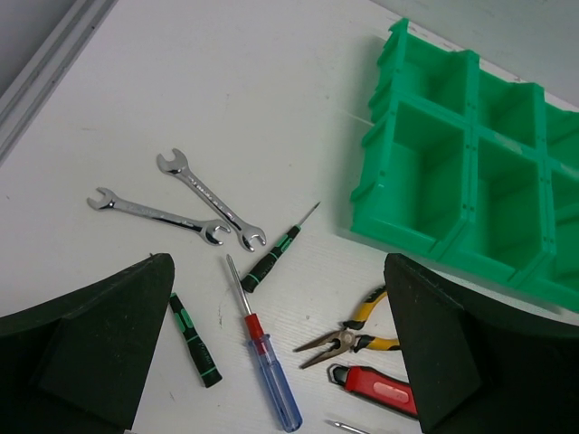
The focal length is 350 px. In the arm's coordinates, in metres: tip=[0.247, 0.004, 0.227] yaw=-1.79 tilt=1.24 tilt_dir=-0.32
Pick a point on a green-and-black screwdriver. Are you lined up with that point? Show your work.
Green-and-black screwdriver: pixel (276, 254)
Where the gripper would land, going straight down: (222, 312)
Gap right in the image ≈ 0.055 m
Gap up in the image ≈ 0.062 m
Image right, in the arm's axes = (cos(yaw), sin(yaw)) = (cos(-1.79), sin(-1.79)) = (-0.217, -0.976)
Image up, in the arm's axes = (-sin(yaw), cos(yaw)) = (0.976, -0.217)
Move = gap right × image right + gap up × image up = 0.055 × (-0.217, -0.976) + 0.062 × (0.976, -0.217) = (0.049, -0.067) m
New position = tip + move = (0.247, 0.004) + (0.049, -0.067) = (0.296, -0.063) m
Length of the move = √(0.049² + (-0.067)²) = 0.083 m
Lined up (within 0.02 m)? 0.083 ≥ 0.02, so no
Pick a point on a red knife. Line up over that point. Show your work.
Red knife: pixel (380, 390)
Where the gripper would land, going straight down: (222, 312)
Gap right in the image ≈ 0.168 m
Gap up in the image ≈ -0.079 m
Image right, in the arm's axes = (cos(yaw), sin(yaw)) = (cos(-1.79), sin(-1.79)) = (-0.217, -0.976)
Image up, in the arm's axes = (-sin(yaw), cos(yaw)) = (0.976, -0.217)
Move = gap right × image right + gap up × image up = 0.168 × (-0.217, -0.976) + (-0.079) × (0.976, -0.217) = (-0.114, -0.147) m
New position = tip + move = (0.247, 0.004) + (-0.114, -0.147) = (0.133, -0.143) m
Length of the move = √((-0.114)² + (-0.147)²) = 0.186 m
Already lined up (within 0.02 m)? 0.186 ≥ 0.02, so no
